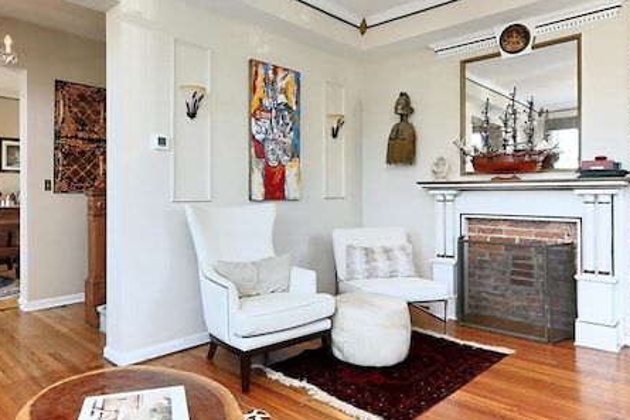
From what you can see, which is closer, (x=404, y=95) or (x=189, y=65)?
(x=189, y=65)

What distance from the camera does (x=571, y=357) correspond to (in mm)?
3305

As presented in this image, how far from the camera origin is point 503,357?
10.8ft

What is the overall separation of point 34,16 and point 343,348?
4091mm

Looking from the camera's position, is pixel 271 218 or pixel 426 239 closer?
pixel 271 218

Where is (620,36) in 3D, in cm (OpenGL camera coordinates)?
(231, 132, -358)

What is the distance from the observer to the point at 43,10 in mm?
3954

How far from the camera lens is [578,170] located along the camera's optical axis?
148 inches

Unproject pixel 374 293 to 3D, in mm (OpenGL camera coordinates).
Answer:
(420, -602, -3285)

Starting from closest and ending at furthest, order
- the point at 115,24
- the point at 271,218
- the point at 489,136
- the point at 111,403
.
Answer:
the point at 111,403 → the point at 115,24 → the point at 271,218 → the point at 489,136

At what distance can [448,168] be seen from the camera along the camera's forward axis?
4476 millimetres

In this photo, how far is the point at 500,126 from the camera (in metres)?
4.20

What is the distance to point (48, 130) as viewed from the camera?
14.8ft

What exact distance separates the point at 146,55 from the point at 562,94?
3.30 metres

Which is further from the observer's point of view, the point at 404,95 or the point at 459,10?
the point at 404,95

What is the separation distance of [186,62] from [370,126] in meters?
2.32

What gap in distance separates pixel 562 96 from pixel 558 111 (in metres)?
0.12

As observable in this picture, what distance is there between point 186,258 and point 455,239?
248cm

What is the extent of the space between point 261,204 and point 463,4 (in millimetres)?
2432

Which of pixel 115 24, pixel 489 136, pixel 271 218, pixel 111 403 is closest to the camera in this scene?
pixel 111 403

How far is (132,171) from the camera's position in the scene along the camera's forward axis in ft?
9.90

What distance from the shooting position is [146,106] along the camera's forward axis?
3098mm

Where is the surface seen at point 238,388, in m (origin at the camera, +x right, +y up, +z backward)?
(-0.46, -1.06, -2.67)
